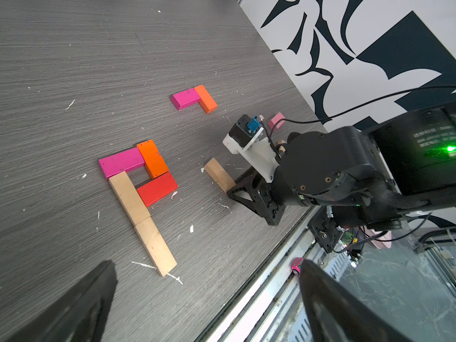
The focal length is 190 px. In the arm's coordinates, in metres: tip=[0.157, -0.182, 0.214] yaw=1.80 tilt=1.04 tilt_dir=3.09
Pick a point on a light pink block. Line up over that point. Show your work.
Light pink block: at (126, 160)
Going straight down, the gripper lands at: (139, 276)
Offset right in the picture ≈ -0.044 m
Offset up in the picture ≈ 0.146 m
Picture right, in the arm's axes = (cos(yaw), sin(yaw)) = (cos(1.80), sin(1.80)) = (-0.227, 0.974)
Picture up, in the arm's axes = (-sin(yaw), cos(yaw)) = (-0.974, -0.227)
Move = offset right × picture right + offset up × picture up = -0.044 × (-0.227, 0.974) + 0.146 × (-0.974, -0.227) = (-0.132, -0.076) m
Goal = tip + move = (0.157, -0.182) + (-0.132, -0.076) = (0.025, -0.258) m
Length of the move = √((-0.132)² + (-0.076)²) = 0.152 m
Lined up already (within 0.02 m)? 0.152 ≥ 0.02, so no
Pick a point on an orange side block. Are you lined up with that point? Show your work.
Orange side block: at (208, 103)
Going straight down, the gripper lands at: (139, 276)
Offset right in the picture ≈ 0.097 m
Offset up in the picture ≈ 0.314 m
Picture right, in the arm's axes = (cos(yaw), sin(yaw)) = (cos(1.80), sin(1.80)) = (-0.227, 0.974)
Picture up, in the arm's axes = (-sin(yaw), cos(yaw)) = (-0.974, -0.227)
Move = offset right × picture right + offset up × picture up = 0.097 × (-0.227, 0.974) + 0.314 × (-0.974, -0.227) = (-0.328, 0.023) m
Goal = tip + move = (0.157, -0.182) + (-0.328, 0.023) = (-0.171, -0.159) m
Length of the move = √((-0.328)² + 0.023²) = 0.329 m
Lined up (within 0.02 m)? 0.329 ≥ 0.02, so no
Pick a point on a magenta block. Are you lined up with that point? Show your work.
Magenta block: at (187, 97)
Going straight down, the gripper lands at: (139, 276)
Offset right in the picture ≈ 0.048 m
Offset up in the picture ≈ 0.309 m
Picture right, in the arm's axes = (cos(yaw), sin(yaw)) = (cos(1.80), sin(1.80)) = (-0.227, 0.974)
Picture up, in the arm's axes = (-sin(yaw), cos(yaw)) = (-0.974, -0.227)
Move = offset right × picture right + offset up × picture up = 0.048 × (-0.227, 0.974) + 0.309 × (-0.974, -0.227) = (-0.312, -0.023) m
Goal = tip + move = (0.157, -0.182) + (-0.312, -0.023) = (-0.155, -0.205) m
Length of the move = √((-0.312)² + (-0.023)²) = 0.313 m
Lined up (within 0.02 m)? 0.313 ≥ 0.02, so no
